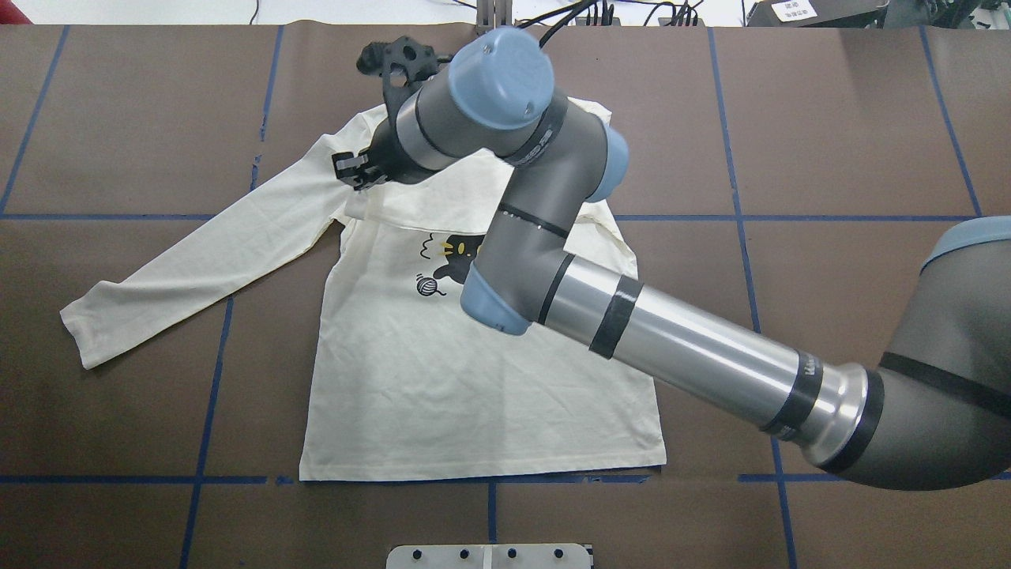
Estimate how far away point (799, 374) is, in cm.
46.1
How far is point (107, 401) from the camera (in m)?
0.788
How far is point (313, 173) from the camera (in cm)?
92.0
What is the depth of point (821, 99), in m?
0.984
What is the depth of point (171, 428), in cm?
77.2
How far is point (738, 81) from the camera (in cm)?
99.3
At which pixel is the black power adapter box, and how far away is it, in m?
(764, 13), 1.119 m
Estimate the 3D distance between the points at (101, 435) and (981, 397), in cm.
99.3
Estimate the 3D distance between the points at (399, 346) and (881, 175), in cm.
85.0
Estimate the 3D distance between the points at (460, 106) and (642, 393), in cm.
51.6
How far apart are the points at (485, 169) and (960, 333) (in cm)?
66.1
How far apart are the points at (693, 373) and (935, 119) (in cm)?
85.7
